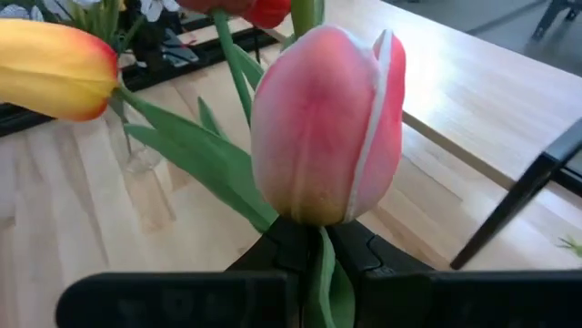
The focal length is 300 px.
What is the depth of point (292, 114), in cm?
7.8
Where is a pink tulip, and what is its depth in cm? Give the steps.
Position in the image: (326, 123)
Edge pixels: (321, 225), (331, 27)
Apparent span = sqrt((331 - 321)**2 + (225 - 27)**2) = 198 px
Actual span ~ 5.4 cm
Distance = focal length * actual span / apparent span = 300 * 5.4 / 198 = 8.2 cm
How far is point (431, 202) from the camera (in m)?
0.386
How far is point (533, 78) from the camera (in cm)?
31.1
